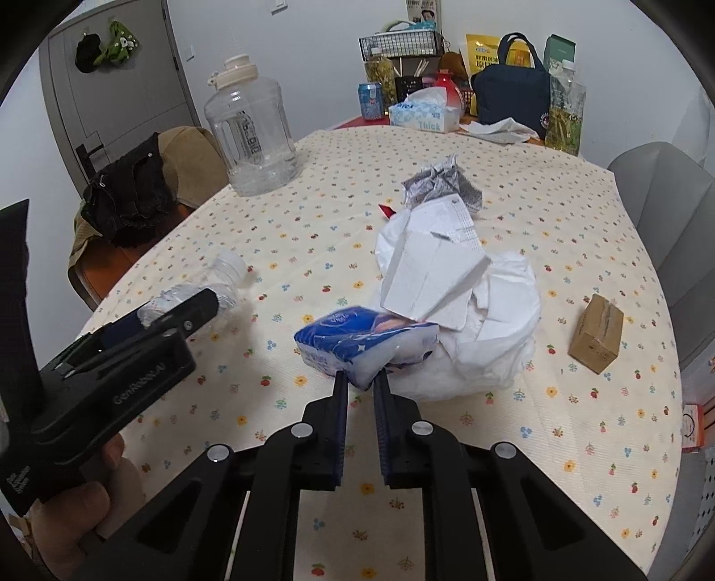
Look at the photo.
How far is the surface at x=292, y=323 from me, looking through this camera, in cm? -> around 20.1 centimetres
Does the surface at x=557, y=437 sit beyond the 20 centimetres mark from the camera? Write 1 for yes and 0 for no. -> 0
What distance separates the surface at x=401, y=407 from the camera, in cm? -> around 9.3 centimetres
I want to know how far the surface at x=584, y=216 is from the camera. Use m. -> around 0.247 metres
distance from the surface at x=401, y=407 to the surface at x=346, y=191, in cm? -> around 30.0 centimetres
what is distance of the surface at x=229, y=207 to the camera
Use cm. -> around 36.9 centimetres
